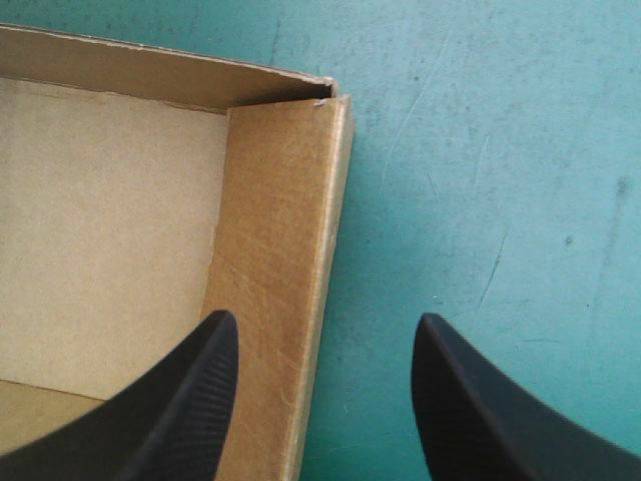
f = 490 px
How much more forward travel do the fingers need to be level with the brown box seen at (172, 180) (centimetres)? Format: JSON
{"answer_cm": 16.4}
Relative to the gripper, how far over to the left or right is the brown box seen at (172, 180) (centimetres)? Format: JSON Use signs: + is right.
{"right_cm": -8.4}
